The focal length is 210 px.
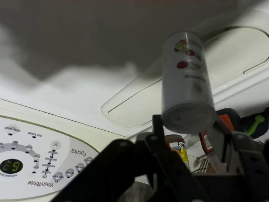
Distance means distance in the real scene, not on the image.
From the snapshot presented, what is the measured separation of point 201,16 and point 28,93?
0.943ft

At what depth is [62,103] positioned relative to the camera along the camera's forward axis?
14.83 inches

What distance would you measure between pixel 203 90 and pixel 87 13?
0.161 metres

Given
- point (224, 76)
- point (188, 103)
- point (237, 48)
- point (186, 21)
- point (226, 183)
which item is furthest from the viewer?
point (224, 76)

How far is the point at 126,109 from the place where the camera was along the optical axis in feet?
1.307

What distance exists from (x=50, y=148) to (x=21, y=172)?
0.058 m

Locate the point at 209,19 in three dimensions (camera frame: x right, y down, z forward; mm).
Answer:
(90, -98, 242)

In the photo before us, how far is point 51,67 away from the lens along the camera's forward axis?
0.301m

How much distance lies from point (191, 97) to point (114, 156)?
0.219ft

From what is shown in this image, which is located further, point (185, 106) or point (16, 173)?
point (16, 173)

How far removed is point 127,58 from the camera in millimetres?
292

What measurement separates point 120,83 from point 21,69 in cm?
14.2

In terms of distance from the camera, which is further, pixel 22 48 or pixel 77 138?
pixel 77 138

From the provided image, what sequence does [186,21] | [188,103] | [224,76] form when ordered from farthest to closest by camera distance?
[224,76], [186,21], [188,103]

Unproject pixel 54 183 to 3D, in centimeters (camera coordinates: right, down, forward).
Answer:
(-15.4, 15.8, 40.7)

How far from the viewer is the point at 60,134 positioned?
410 millimetres

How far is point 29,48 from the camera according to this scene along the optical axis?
0.889 feet

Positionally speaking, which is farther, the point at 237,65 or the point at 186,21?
the point at 237,65

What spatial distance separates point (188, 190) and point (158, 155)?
2.8cm

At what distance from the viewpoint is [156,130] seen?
0.138m

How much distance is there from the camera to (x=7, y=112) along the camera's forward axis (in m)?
0.356

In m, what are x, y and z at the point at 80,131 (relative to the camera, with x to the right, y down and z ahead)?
(-0.112, 0.063, 0.439)

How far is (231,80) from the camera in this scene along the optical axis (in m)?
0.342
